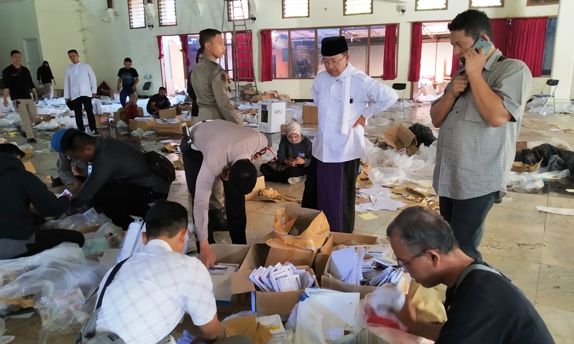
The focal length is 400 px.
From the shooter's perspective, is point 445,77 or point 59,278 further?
point 445,77

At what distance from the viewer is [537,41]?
458 inches

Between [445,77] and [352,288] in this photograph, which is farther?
[445,77]

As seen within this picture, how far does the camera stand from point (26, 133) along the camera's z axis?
24.5 feet

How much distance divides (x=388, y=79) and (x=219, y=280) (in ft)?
40.6

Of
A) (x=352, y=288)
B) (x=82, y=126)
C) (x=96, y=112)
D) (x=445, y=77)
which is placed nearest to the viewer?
(x=352, y=288)

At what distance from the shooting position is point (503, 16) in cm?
1184

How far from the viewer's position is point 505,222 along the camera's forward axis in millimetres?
3428

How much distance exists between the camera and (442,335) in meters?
1.06

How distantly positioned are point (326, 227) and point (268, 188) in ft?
6.04

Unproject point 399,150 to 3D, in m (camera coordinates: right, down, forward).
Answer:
(1.60, -0.31, 5.75)

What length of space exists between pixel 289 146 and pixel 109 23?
15.3 meters

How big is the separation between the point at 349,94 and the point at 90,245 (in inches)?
84.2

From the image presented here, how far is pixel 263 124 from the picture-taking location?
8.25 meters

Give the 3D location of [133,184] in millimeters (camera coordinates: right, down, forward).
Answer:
(-1230, 99, 3238)

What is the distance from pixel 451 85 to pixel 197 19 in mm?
14810

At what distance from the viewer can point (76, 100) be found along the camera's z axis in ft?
24.2

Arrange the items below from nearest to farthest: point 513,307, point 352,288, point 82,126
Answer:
point 513,307
point 352,288
point 82,126

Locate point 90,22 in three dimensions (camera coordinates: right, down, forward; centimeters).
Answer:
(-833, -636, 1712)

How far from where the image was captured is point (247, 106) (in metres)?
11.8

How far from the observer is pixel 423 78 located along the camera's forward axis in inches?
715

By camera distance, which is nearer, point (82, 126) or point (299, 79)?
point (82, 126)

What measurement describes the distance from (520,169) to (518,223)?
5.44 feet
